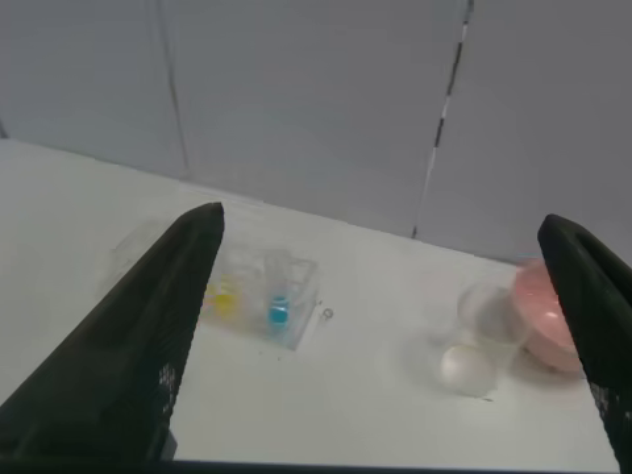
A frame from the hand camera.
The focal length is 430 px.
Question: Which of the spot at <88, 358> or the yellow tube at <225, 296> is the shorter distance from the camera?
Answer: the spot at <88, 358>

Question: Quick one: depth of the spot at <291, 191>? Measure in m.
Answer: 0.695 m

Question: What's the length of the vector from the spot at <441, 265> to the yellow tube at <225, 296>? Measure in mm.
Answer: 318 mm

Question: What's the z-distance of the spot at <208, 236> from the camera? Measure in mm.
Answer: 120 mm

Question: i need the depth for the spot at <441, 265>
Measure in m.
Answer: 0.631 m

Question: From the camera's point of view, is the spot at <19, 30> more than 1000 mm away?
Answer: no

